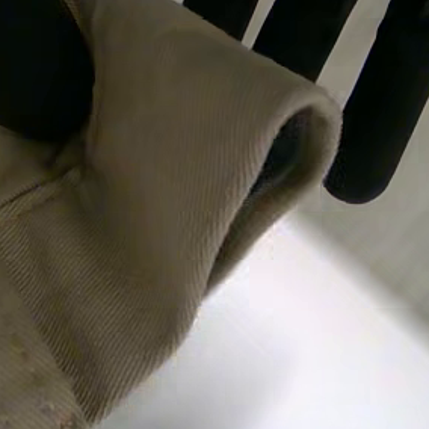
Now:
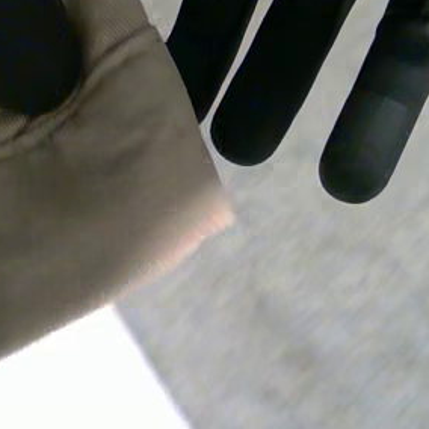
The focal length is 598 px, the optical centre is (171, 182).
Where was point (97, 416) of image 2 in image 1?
[368, 416]
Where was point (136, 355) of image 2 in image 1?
[392, 325]
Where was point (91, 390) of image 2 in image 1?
[347, 381]
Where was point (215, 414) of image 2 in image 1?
out of view
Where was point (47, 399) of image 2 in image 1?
[289, 402]
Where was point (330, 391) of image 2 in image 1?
out of view
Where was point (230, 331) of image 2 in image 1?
out of view
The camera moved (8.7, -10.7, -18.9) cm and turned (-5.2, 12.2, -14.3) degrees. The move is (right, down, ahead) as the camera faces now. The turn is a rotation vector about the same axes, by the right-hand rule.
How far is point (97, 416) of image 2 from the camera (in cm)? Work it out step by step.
Same point in image 1: (368, 416)
Lens distortion: small
Without the rotation = (368, 416) rotated by (5.2, -12.2, 14.3) degrees = (179, 372)
Disparity in x = 179 - 97 = 82 px
Pixels from centre = 179 - 171 = 8 px
Depth = (focal length · move right - pixels from centre · move ahead) / disparity = (598 · 8.7 - 8 · (-18.9)) / 82 = (5202.6 - (-151.2)) / 82 = 5353.8 / 82 = 65.3 cm
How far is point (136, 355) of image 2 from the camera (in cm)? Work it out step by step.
Same point in image 1: (392, 325)
Lens distortion: small
Without the rotation = (392, 325) rotated by (5.2, -12.2, 14.3) degrees = (222, 295)
Disparity in x = 222 - 136 = 86 px
Pixels from centre = 222 - 171 = 51 px
Depth = (focal length · move right - pixels from centre · move ahead) / disparity = (598 · 8.7 - 51 · (-18.9)) / 86 = (5202.6 - (-963.9)) / 86 = 6166.5 / 86 = 71.7 cm
